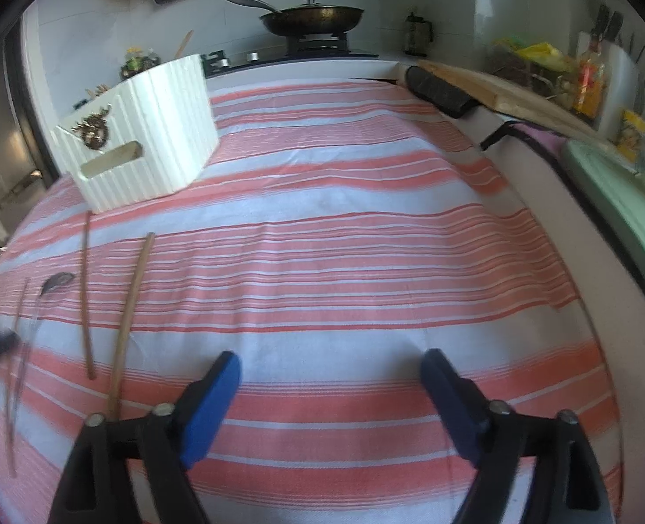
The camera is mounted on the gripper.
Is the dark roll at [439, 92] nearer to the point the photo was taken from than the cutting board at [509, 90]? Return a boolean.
false
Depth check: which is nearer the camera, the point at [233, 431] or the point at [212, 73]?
the point at [233, 431]
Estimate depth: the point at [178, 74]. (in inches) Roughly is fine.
approx. 7in
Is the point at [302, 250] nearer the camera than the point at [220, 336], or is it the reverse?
the point at [220, 336]
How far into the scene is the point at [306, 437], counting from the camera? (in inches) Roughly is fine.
approx. 4in
